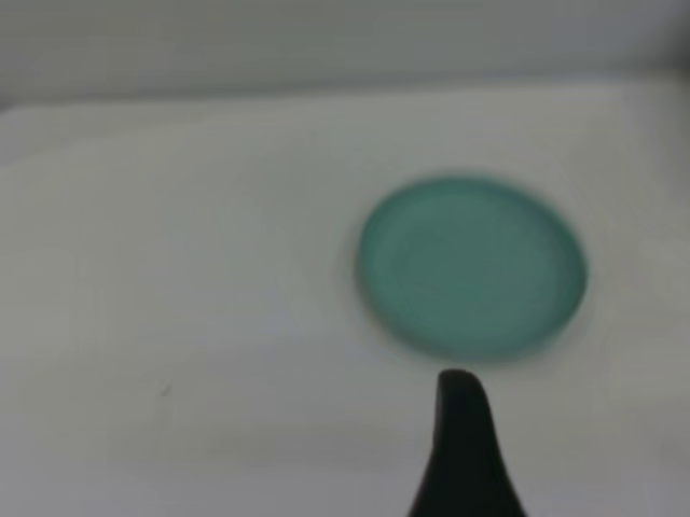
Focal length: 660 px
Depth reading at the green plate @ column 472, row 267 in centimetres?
From the lens, the green plate @ column 472, row 267 is about 58.8 centimetres away.
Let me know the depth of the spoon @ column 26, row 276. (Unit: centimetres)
I can't find the spoon in this picture.
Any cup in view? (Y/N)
N.
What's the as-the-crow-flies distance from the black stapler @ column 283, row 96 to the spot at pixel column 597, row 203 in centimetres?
I can't tell, because I don't see any black stapler.
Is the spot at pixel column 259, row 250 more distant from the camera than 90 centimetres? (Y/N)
N.
